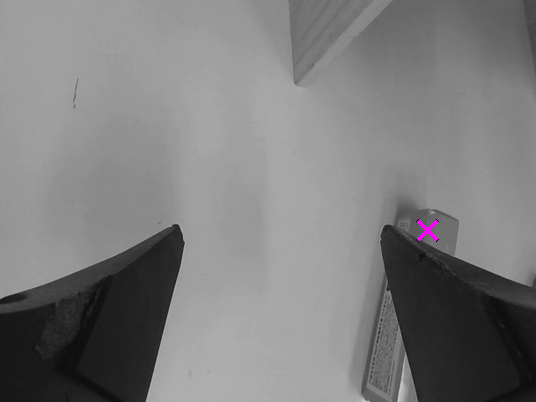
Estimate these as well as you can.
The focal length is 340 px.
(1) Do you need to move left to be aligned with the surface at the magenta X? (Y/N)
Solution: N
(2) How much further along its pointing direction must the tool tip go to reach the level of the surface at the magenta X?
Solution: 99 mm
